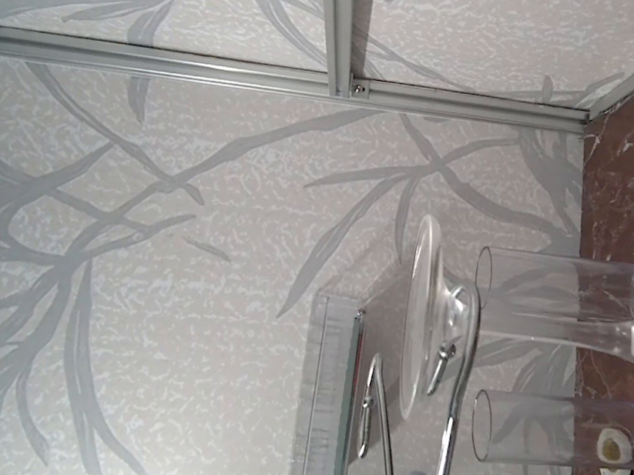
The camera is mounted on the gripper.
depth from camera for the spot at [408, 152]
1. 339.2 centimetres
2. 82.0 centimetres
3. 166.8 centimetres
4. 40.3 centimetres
2.
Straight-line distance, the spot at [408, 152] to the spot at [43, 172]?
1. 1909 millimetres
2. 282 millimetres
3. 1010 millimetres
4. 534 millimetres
4.
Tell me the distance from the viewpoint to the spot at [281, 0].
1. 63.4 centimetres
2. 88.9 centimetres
1.
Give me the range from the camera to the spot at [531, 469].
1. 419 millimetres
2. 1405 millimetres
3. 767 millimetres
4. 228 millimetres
3.
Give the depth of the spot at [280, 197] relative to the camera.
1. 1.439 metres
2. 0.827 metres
2.
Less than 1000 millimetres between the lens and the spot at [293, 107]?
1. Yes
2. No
1.
